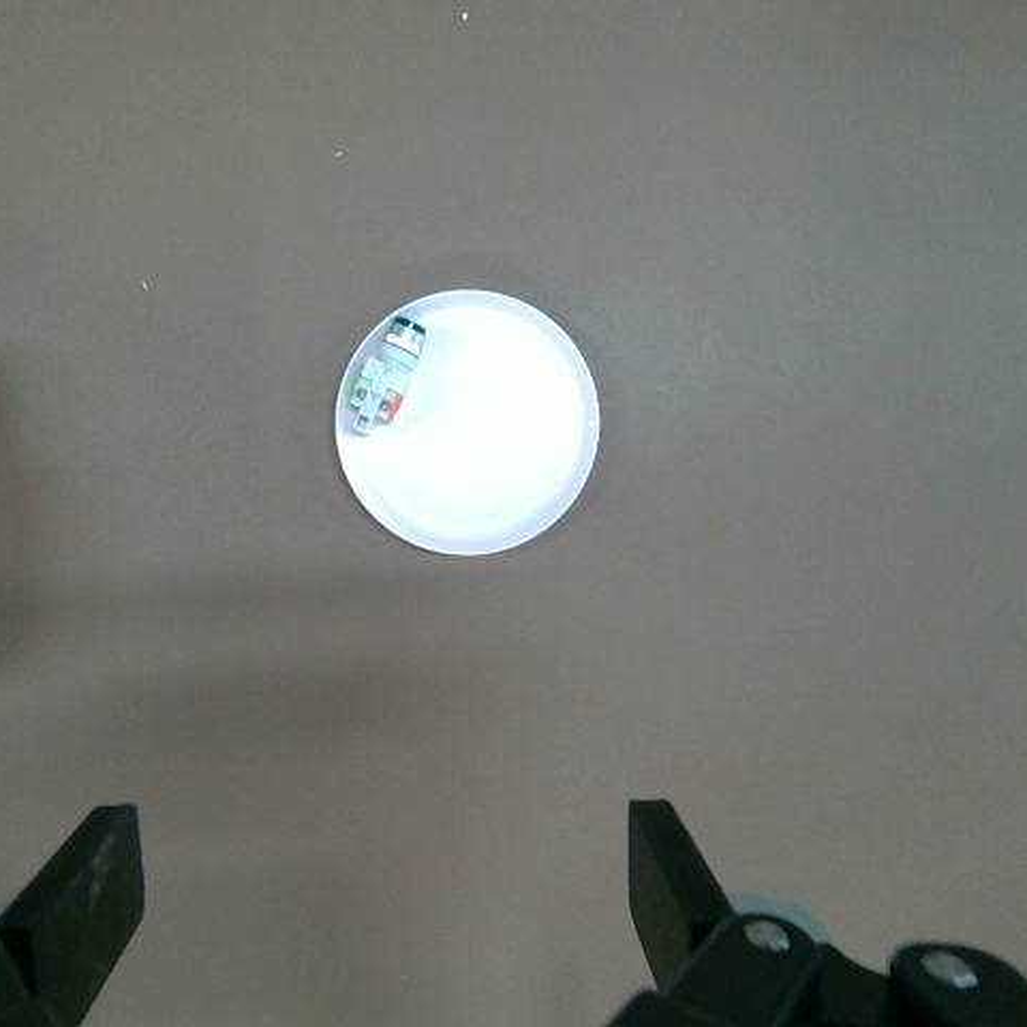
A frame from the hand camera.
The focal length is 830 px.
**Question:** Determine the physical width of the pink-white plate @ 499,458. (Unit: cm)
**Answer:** Looks like 18.6 cm.

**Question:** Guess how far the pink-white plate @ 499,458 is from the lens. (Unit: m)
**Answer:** I'd estimate 0.595 m.

